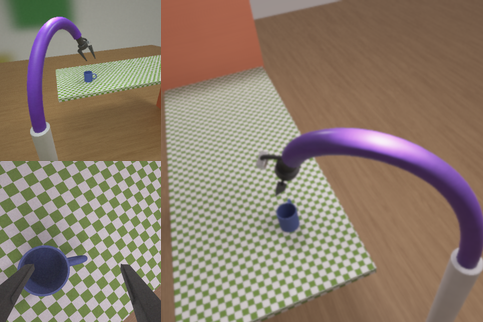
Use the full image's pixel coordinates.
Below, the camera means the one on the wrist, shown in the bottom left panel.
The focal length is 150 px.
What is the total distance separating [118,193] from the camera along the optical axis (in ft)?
1.085

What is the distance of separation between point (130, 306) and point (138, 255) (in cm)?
11.1

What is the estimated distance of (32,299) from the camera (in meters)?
0.279

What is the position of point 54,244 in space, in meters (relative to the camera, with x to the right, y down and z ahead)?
(-0.048, 0.006, 0.293)

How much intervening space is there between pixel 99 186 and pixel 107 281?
7.86 inches

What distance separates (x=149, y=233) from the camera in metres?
0.345

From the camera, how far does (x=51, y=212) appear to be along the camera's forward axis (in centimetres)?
29.4

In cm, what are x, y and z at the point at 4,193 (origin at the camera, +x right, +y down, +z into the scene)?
(-13.4, -8.5, 27.7)

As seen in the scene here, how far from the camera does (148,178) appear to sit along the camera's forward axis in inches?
13.82

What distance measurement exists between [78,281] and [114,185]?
217mm

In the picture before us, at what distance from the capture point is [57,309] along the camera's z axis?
0.289m

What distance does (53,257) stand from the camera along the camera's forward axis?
0.287 metres

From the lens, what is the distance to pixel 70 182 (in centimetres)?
30.6

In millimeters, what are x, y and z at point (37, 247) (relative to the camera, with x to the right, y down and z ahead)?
(-58, 8, 212)

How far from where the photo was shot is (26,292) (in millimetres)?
278
